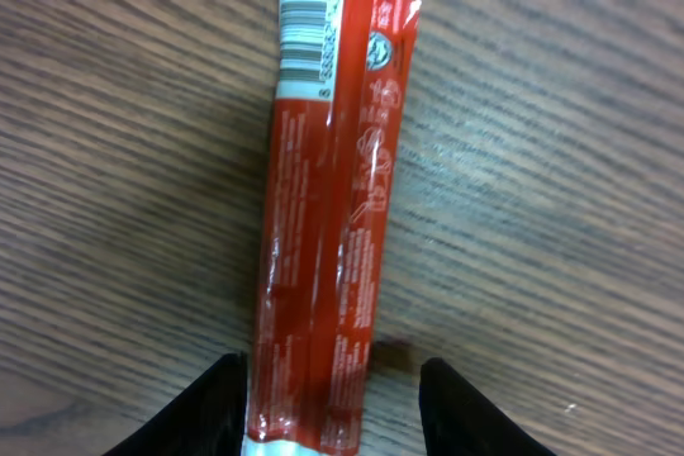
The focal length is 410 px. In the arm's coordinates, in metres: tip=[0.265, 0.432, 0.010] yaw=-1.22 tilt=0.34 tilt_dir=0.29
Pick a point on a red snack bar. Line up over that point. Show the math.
Red snack bar: at (328, 228)
Going straight down, the gripper lands at: (336, 377)
Gap right in the image ≈ -0.002 m
Gap up in the image ≈ 0.034 m
Image right, in the arm's axes = (cos(yaw), sin(yaw)) = (cos(-1.22), sin(-1.22)) = (0.344, -0.939)
Image up, in the arm's axes = (-sin(yaw), cos(yaw)) = (0.939, 0.344)
Move = gap right · image right + gap up · image up = -0.002 · (0.344, -0.939) + 0.034 · (0.939, 0.344) = (0.031, 0.014) m
New position = tip + move = (0.265, 0.432) + (0.031, 0.014) = (0.296, 0.446) m
Length of the move = √(0.031² + 0.014²) = 0.034 m
Lined up already (within 0.02 m)? 0.034 ≥ 0.02, so no
